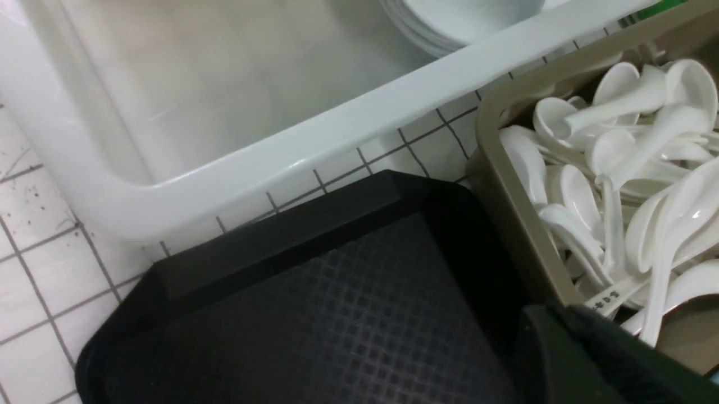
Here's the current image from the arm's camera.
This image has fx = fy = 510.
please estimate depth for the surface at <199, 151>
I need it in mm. Approx. 371 mm.
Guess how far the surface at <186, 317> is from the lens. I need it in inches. Approx. 13.6 in.
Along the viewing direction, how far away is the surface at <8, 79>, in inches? Approx. 8.6 in.
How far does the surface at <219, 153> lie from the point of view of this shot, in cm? Approx. 37.4 cm.
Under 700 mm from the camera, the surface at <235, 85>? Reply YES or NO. YES.
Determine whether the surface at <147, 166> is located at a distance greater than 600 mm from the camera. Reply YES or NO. NO.
